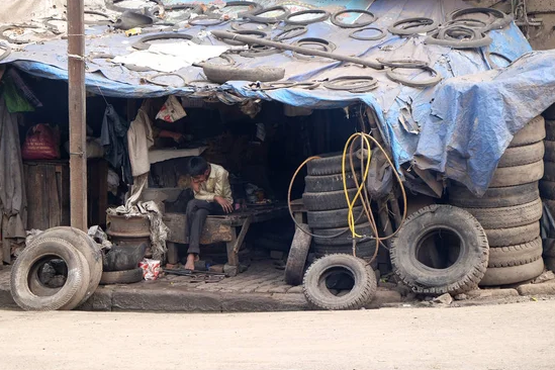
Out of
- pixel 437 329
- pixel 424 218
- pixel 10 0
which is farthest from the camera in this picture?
pixel 10 0

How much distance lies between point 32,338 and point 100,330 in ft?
2.09

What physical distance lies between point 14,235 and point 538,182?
6715 millimetres

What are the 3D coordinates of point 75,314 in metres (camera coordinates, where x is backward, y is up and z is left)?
(-9.24, -1.37, 2.14)

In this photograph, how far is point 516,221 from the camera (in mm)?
9618

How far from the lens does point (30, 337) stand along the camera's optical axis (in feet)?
25.9

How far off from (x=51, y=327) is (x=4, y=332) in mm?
430

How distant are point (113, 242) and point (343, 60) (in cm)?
376

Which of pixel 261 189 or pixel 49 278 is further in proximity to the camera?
pixel 261 189

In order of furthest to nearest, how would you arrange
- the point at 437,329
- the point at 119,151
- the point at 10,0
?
the point at 10,0, the point at 119,151, the point at 437,329

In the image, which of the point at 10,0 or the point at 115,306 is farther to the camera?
the point at 10,0

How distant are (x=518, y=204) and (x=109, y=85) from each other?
498 centimetres

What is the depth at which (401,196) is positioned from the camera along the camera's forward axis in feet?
33.6

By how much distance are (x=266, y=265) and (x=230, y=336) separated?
3985 mm

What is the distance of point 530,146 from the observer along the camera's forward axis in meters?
9.58

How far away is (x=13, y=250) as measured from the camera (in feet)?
38.5

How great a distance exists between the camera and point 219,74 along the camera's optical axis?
1056 cm

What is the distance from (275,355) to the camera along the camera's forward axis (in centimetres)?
657

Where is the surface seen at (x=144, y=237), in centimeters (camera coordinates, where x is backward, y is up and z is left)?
(-1122, -67, 171)

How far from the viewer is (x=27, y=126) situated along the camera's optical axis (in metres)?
12.2

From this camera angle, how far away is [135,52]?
1180 cm

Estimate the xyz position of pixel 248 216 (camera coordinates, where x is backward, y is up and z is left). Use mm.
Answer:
(-11172, -407, 375)

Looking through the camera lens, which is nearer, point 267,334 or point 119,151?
point 267,334
